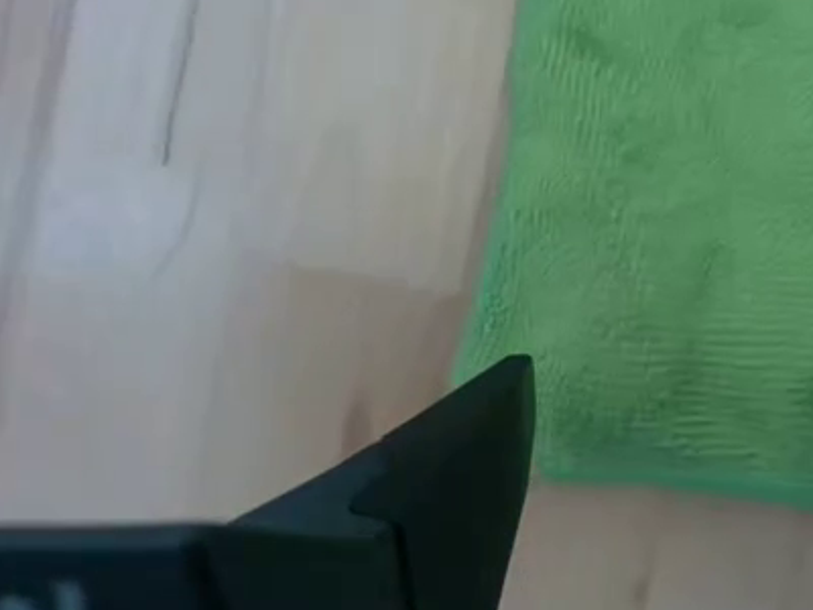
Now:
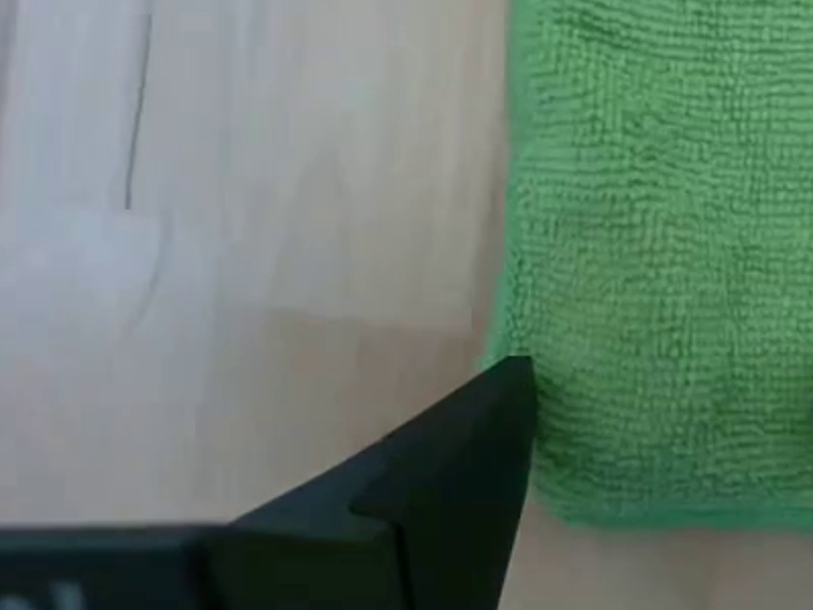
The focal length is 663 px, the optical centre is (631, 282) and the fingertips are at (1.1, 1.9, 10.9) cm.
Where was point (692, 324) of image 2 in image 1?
[656, 312]
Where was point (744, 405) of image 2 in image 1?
[701, 387]
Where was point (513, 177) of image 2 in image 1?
[505, 170]
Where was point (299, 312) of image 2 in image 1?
[311, 266]
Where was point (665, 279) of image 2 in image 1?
[635, 270]
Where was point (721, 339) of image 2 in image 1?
[683, 327]
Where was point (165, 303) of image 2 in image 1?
[191, 252]
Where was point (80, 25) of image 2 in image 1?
[135, 6]
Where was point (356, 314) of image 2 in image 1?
[360, 271]
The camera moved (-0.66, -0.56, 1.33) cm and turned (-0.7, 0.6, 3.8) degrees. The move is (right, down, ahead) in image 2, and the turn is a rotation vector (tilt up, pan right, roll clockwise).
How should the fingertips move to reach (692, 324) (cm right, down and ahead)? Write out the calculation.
Match in image 1: (656, 312)
Lens distortion: small
With the camera's turn undone = (656, 312) rotated by (0.7, -0.6, -3.8) degrees = (651, 302)
Parallax in x = 651 - 692 = -41 px
Pixels from centre = 651 - 631 = 20 px
Depth = (focal length × move right - pixels from centre × move ahead) / parallax = (663 × (-0.66) - 20 × 1.33) / (-41) = (-437.58 - 26.6) / (-41) = -464.18 / (-41) = 11.3 cm
Right of the camera = (x - centre x) × depth / focal length = (692 - 631) × 11.3 / 663 = 1.0 cm
Down from the camera = (y - centre y) × depth / focal length = (324 - 282) × 11.3 / 663 = 0.7 cm
Offset = (right, down, depth) - fingertips = (1.0, 0.7, 11.3) - (1.1, 1.9, 10.9) = (-0.1, -1.2, 0.4) cm
Is that point where the fingertips would close? maybe
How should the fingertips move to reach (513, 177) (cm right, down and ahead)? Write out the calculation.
Match in image 1: (505, 170)
Lens distortion: small
With the camera's turn undone = (505, 170) rotated by (0.7, -0.6, -3.8) degrees = (490, 170)
Parallax in x = 490 - 513 = -23 px
Pixels from centre = 490 - 631 = -141 px
Depth = (focal length × move right - pixels from centre × move ahead) / parallax = (663 × (-0.66) - (-141) × 1.33) / (-23) = (-437.58 - (-187.53)) / (-23) = -250.05 / (-23) = 10.9 cm
Right of the camera = (x - centre x) × depth / focal length = (513 - 631) × 10.9 / 663 = -1.9 cm
Down from the camera = (y - centre y) × depth / focal length = (177 - 282) × 10.9 / 663 = -1.7 cm
Offset = (right, down, depth) - fingertips = (-1.9, -1.7, 10.9) - (1.1, 1.9, 10.9) = (-3.0, -3.6, 0.0) cm
Is that point where the fingertips would close? no
